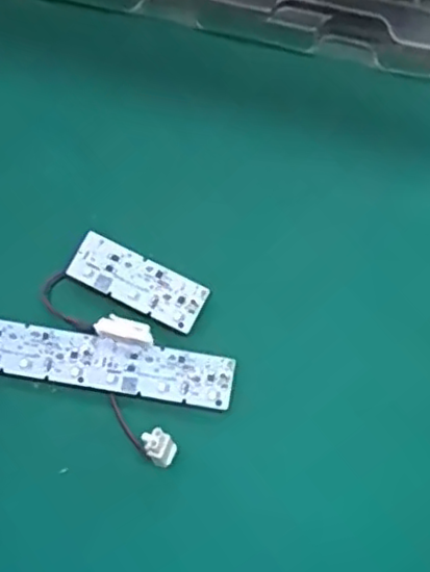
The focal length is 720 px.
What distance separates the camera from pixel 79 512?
0.424 metres

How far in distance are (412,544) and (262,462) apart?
0.115 meters

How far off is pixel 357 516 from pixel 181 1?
0.331m

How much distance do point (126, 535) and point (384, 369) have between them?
19.2 cm

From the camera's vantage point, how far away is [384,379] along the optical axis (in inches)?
18.04

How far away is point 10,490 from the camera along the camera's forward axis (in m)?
0.391

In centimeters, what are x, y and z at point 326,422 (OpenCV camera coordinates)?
(7.1, 8.9, 46.2)

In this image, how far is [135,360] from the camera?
0.335 meters

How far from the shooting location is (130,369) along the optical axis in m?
0.334

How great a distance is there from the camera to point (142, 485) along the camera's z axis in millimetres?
438

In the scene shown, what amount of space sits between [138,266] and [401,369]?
0.200 m

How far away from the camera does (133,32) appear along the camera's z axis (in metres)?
0.399

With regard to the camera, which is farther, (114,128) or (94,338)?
(114,128)

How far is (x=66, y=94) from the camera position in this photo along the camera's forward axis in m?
0.432

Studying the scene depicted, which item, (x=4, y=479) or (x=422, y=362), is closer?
(x=4, y=479)

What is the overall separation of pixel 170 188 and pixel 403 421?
211 mm

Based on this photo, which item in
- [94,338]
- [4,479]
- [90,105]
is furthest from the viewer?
[90,105]

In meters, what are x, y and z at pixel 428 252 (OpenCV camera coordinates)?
(0.123, -0.019, 0.425)

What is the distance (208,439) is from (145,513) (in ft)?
0.204

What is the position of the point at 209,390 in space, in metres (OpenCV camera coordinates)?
(-0.003, 0.049, 0.334)

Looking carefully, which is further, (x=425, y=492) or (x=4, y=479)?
(x=425, y=492)

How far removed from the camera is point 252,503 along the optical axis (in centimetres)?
46.1

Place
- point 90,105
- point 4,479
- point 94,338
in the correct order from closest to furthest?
point 94,338 → point 4,479 → point 90,105
